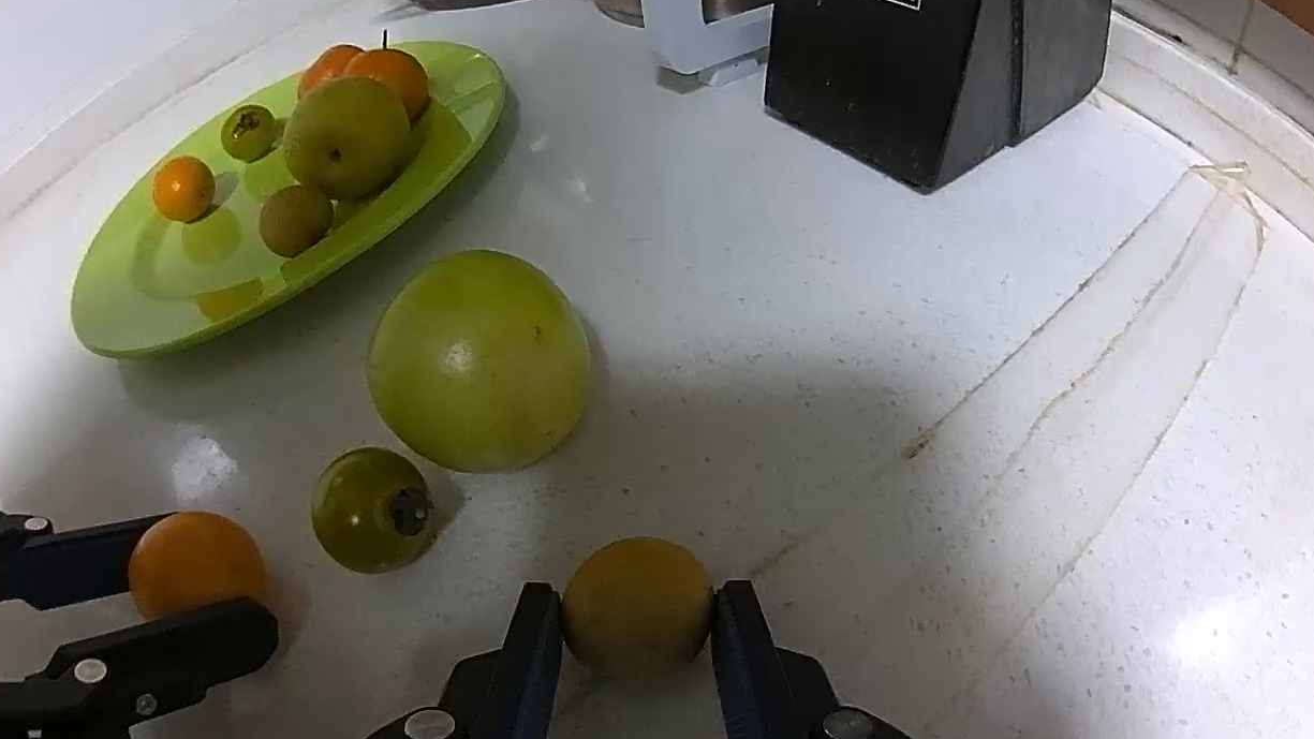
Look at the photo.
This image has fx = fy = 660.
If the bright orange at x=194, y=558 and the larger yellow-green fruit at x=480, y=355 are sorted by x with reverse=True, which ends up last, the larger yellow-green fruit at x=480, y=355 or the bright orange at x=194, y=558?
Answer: the bright orange
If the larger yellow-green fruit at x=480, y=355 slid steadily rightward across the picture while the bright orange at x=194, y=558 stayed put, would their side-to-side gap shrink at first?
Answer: no
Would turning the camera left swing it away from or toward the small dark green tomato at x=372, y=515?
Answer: toward
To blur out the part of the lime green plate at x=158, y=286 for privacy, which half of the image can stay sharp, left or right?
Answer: right
